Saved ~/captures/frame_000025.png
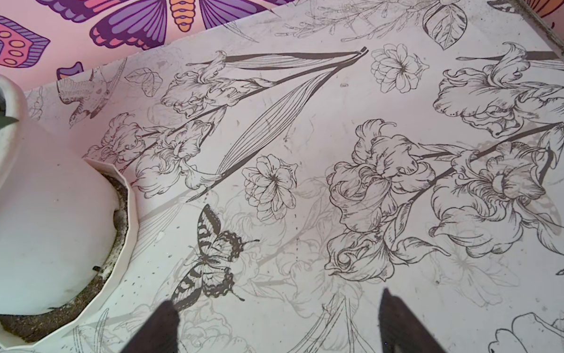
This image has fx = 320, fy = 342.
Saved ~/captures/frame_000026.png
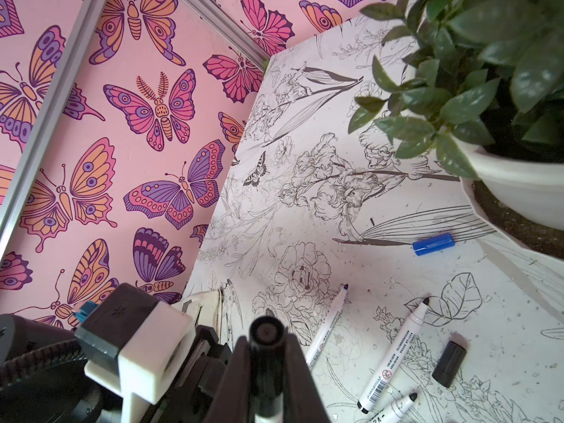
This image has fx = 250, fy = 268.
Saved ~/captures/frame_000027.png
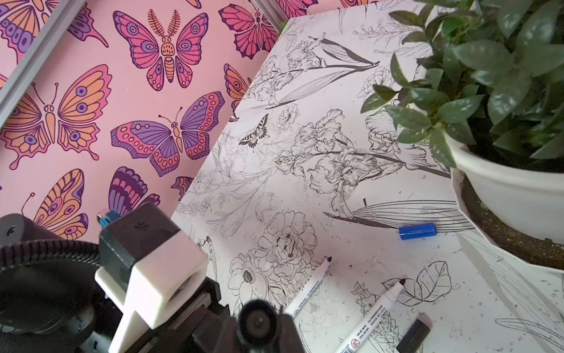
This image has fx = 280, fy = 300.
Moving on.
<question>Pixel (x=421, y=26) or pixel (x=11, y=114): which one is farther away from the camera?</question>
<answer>pixel (x=11, y=114)</answer>
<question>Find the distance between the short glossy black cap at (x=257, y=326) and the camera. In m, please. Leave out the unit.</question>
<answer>0.085</answer>
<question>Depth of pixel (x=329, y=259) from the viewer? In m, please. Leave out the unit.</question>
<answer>0.362</answer>
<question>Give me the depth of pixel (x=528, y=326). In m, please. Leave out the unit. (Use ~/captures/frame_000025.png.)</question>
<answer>0.225</answer>
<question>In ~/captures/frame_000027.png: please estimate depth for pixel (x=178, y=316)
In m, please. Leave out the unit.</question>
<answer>0.181</answer>
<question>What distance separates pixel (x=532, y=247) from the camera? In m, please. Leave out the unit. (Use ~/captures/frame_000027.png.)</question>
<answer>0.260</answer>
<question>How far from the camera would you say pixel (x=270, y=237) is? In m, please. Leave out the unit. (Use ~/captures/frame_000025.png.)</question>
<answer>0.286</answer>
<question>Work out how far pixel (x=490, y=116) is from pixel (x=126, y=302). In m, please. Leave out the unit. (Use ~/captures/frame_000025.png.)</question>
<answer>0.359</answer>
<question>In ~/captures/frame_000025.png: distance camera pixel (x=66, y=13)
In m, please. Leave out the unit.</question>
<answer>0.383</answer>
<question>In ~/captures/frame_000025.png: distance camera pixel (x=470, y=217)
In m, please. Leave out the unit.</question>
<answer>0.258</answer>
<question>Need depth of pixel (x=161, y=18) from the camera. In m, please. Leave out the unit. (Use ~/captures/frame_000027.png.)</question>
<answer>0.605</answer>
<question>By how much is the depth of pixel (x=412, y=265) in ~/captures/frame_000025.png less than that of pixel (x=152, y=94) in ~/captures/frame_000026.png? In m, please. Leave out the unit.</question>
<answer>0.321</answer>
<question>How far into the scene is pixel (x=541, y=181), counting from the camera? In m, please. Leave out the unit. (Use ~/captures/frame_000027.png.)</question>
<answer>0.157</answer>
